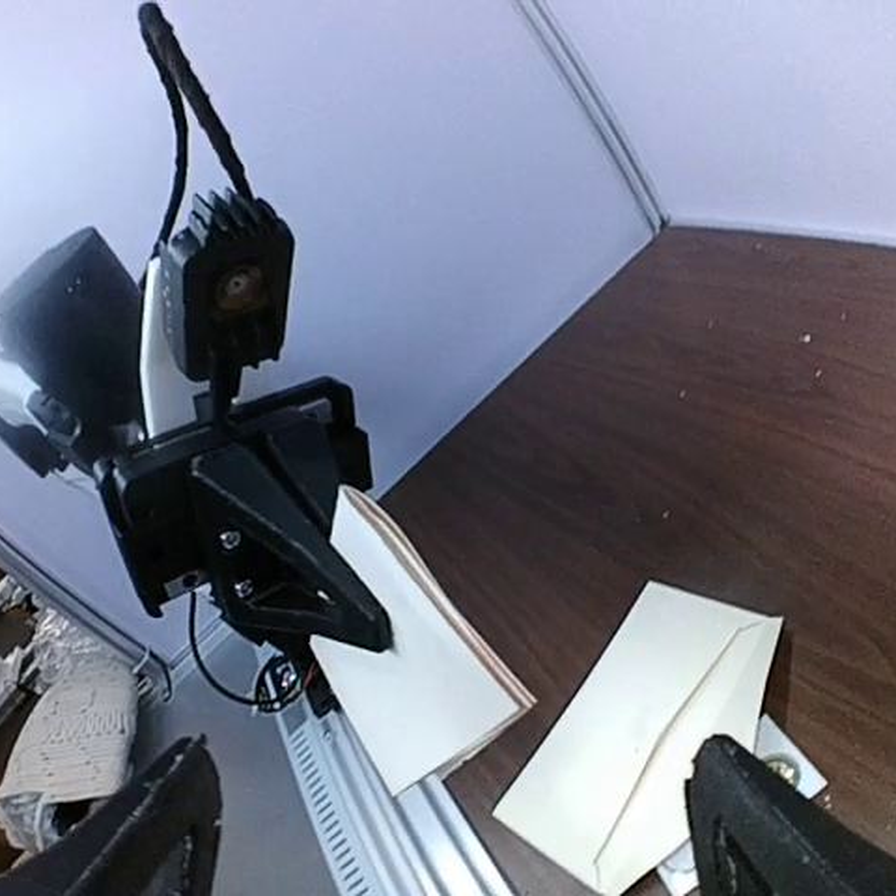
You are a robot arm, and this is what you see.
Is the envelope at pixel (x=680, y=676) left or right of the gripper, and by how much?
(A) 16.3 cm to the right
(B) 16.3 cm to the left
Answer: A
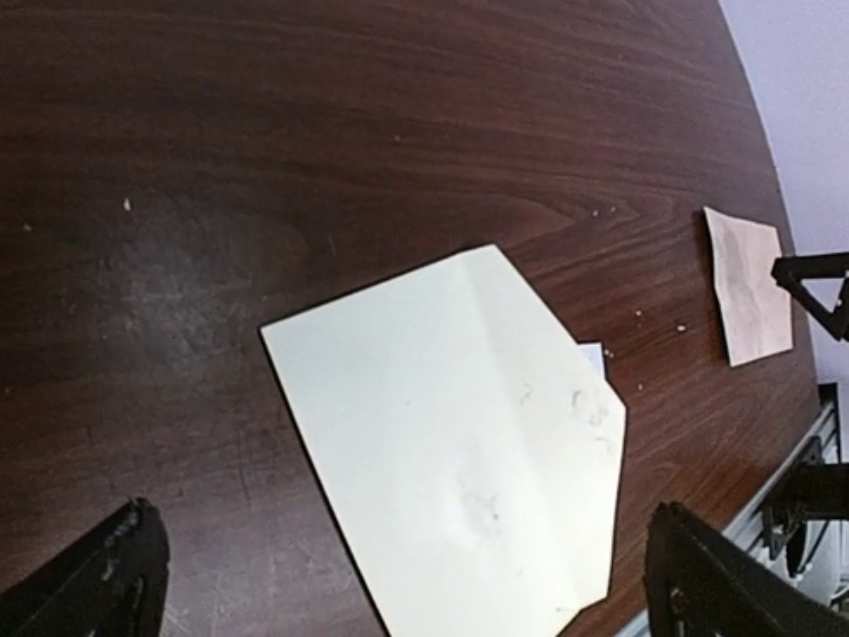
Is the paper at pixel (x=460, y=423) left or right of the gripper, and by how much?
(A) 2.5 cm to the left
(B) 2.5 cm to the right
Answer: B
